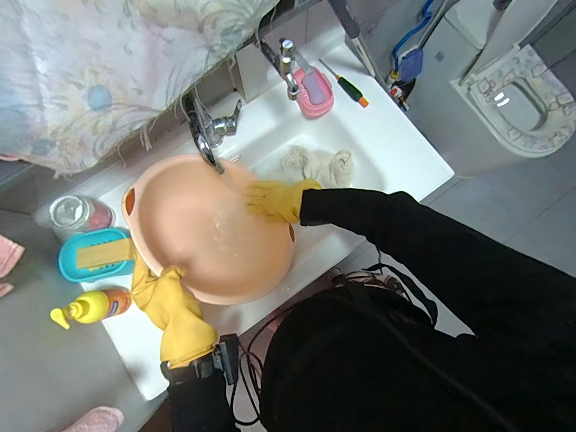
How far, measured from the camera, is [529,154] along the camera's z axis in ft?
3.57

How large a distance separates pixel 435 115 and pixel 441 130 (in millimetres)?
95

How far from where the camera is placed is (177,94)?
0.34 m

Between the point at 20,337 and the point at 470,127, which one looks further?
the point at 470,127

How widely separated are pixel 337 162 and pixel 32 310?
2.378ft

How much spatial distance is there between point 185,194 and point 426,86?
123.6 centimetres

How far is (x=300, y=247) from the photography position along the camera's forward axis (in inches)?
25.28

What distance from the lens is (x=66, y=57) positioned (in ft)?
0.78

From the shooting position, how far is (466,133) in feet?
4.13

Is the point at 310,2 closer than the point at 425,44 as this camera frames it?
Yes

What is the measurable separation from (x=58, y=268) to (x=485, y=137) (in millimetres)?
1560

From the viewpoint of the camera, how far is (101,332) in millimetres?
601

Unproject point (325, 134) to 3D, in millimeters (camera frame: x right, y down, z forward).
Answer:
(110, -237, 781)

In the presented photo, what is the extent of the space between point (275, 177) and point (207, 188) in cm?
22.3

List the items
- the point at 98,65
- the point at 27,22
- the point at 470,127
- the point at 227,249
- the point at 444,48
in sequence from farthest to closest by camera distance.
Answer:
the point at 470,127, the point at 444,48, the point at 227,249, the point at 98,65, the point at 27,22

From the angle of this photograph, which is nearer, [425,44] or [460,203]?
[425,44]

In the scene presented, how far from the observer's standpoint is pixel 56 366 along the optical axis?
46.7 cm

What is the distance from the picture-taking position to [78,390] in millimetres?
481

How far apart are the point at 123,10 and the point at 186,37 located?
68 millimetres

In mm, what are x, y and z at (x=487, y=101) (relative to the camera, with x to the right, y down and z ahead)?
(829, -473, 1112)

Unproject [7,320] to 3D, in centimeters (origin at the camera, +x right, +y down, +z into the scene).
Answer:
(-45.2, 16.8, 43.2)

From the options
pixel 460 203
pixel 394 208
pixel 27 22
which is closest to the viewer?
pixel 27 22

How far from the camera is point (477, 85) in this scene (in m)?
1.12
